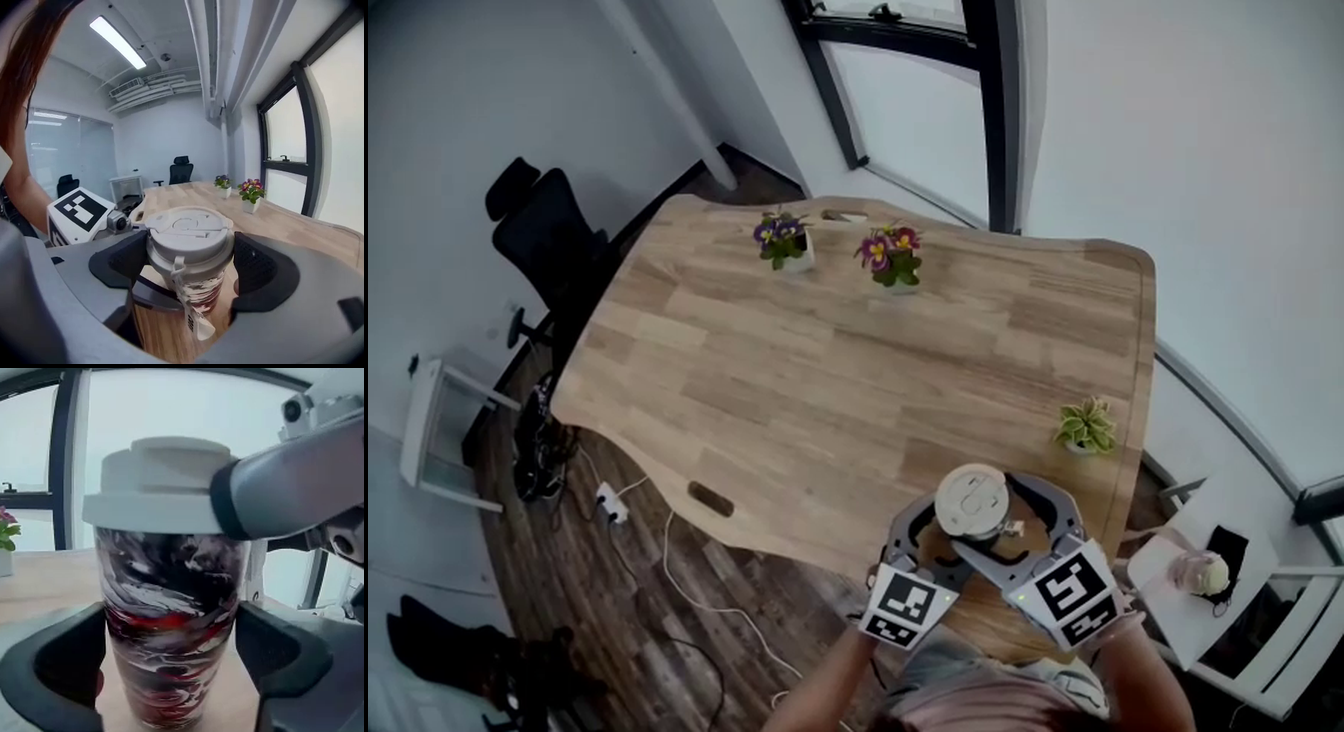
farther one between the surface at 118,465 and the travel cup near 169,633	The travel cup near 169,633
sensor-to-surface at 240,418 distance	855 millimeters
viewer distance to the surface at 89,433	808 millimeters
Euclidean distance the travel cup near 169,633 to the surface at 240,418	1171 millimeters
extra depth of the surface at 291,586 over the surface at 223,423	357 millimeters
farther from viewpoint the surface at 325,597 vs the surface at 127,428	The surface at 325,597
